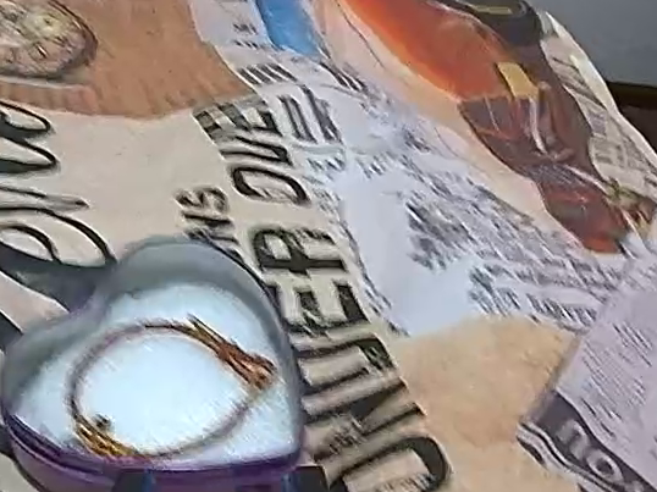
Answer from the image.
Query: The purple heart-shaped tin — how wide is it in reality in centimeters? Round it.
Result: It measures about 10 centimeters.
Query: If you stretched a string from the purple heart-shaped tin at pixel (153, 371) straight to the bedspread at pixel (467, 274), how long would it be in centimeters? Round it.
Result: Around 15 centimeters.
